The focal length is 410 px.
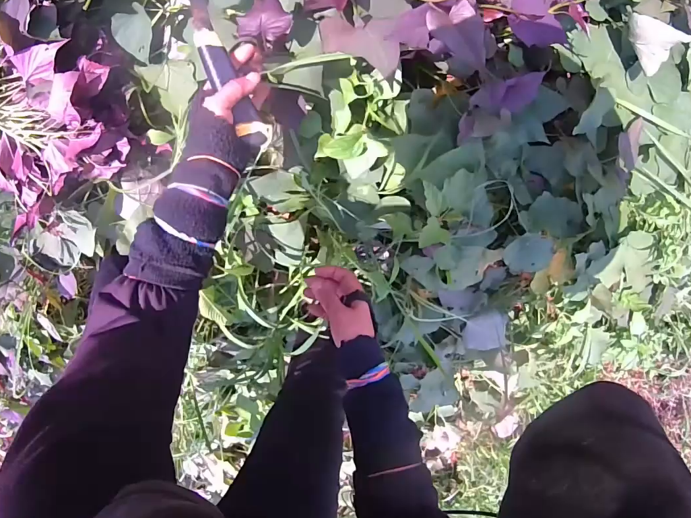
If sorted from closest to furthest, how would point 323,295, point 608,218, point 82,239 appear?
1. point 323,295
2. point 82,239
3. point 608,218

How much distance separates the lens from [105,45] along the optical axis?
0.48 meters

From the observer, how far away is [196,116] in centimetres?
35.2

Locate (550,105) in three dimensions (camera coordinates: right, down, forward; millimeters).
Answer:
(305, -224, 513)

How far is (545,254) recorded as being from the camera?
63.4cm

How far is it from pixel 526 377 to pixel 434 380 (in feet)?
0.79

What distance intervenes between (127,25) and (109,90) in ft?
0.34

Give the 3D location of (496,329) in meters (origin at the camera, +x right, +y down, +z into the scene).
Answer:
(0.283, 0.131, 0.716)

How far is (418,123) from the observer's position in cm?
50.8

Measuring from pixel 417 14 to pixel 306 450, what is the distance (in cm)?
58.4

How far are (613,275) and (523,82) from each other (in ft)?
1.61

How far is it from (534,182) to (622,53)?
0.936 ft

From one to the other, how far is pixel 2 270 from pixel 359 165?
703mm

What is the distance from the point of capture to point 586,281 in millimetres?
683

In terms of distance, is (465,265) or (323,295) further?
(465,265)

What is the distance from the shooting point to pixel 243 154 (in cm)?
39.1

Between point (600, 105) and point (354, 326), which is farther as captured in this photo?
point (600, 105)

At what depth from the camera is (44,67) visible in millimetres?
403

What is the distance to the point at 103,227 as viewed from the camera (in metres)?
0.59

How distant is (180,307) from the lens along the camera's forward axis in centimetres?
34.2

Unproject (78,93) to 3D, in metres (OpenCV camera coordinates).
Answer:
(-0.341, -0.215, 0.409)

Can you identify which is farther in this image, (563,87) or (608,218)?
(608,218)

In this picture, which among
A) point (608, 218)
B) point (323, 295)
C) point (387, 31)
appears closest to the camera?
point (387, 31)
